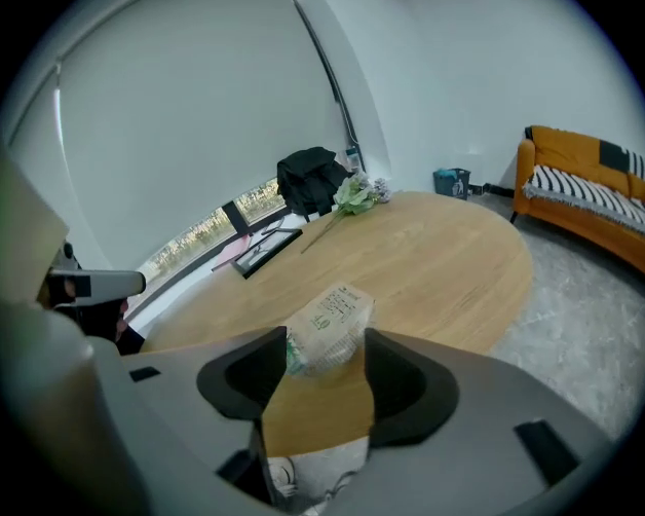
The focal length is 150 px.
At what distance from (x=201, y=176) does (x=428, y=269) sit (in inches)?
37.77

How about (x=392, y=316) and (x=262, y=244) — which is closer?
(x=392, y=316)

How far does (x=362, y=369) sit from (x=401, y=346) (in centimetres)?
8.6

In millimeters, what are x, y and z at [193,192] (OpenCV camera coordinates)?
(-649, -327, 622)

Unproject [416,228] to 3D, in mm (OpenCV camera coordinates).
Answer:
(174, -54, 259)

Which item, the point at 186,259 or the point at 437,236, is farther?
the point at 186,259

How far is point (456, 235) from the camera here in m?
0.20

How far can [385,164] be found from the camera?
0.81 m

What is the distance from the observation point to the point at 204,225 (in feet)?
2.68

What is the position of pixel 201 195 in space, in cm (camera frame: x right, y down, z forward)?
(-61.5, -31.5, 64.9)

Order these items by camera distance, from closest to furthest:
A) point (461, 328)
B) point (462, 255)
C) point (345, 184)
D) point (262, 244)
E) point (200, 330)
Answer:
point (461, 328), point (462, 255), point (200, 330), point (345, 184), point (262, 244)

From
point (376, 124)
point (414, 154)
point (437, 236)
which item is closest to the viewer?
point (437, 236)

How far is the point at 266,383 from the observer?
6.6 cm

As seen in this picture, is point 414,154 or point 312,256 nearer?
point 312,256

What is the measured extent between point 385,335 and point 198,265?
108.2 cm

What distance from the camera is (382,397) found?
0.07m

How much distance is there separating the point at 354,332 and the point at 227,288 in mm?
337

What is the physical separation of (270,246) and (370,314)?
35.6cm

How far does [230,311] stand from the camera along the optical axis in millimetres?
267

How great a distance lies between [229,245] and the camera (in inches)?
31.62

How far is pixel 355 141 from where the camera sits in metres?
0.88

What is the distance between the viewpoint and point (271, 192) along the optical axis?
927mm

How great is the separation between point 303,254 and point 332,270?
10.4cm
